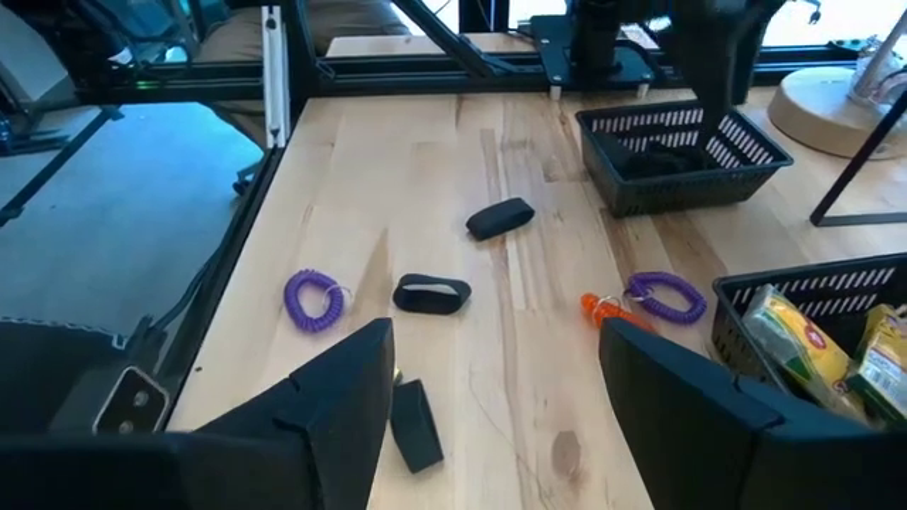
If someone accidentally deleted half the image and the purple coil at (313, 325) survived, which half went, left or right? -> right
If the image were rotated 180 degrees, which side of the orange coil at (605, 305) would the purple coil at (313, 325) be on, right or left? -> right
If the black basket at (744, 150) had to be moved to sit on the centre marker, should it go right or left? -> left
